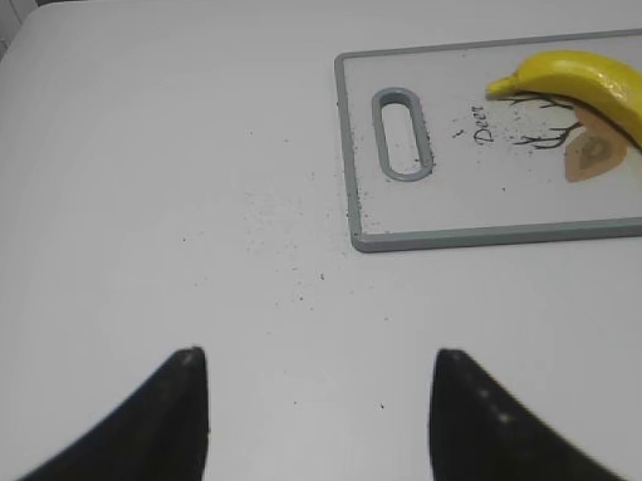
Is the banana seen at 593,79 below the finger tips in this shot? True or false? False.
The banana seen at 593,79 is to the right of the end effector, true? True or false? true
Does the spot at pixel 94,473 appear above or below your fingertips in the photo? In the photo, the spot at pixel 94,473 is below the fingertips.
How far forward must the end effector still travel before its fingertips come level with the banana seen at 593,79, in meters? Moving straight along its axis, the tool tip reaches the level of the banana seen at 593,79 after 0.386 meters.
